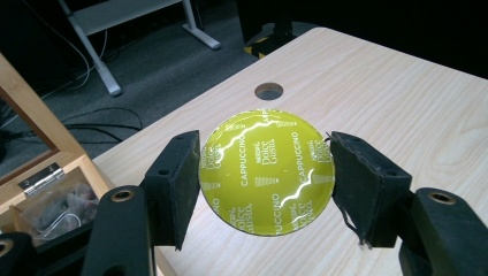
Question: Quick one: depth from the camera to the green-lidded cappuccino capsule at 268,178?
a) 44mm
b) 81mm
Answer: b

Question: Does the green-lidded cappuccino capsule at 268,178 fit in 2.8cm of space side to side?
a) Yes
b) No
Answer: b

